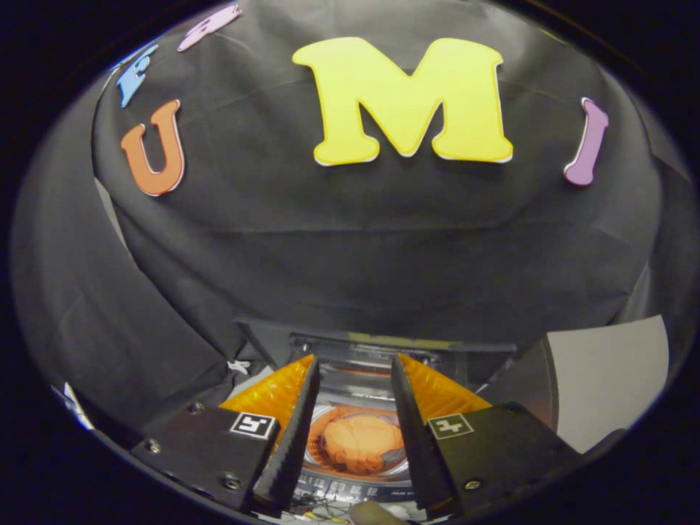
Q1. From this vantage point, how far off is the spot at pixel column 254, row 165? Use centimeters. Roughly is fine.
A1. 43cm

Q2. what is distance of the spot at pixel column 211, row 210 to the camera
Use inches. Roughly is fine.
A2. 21in

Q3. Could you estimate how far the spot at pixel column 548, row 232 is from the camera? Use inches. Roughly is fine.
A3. 17in

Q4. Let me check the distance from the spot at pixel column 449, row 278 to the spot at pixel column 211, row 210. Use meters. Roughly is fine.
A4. 0.65m

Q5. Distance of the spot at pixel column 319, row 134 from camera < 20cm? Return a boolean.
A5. False

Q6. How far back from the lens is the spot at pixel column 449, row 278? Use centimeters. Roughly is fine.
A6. 56cm

